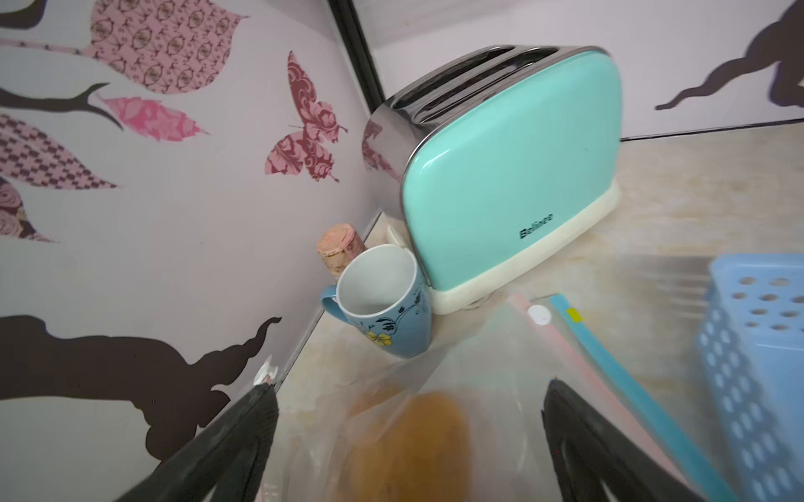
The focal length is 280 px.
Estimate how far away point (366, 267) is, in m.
0.287
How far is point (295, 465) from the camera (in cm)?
26.9
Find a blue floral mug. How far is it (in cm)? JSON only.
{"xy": [378, 298], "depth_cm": 29.2}
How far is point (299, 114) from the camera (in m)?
0.419
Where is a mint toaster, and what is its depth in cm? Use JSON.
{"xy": [490, 147], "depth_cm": 23.3}
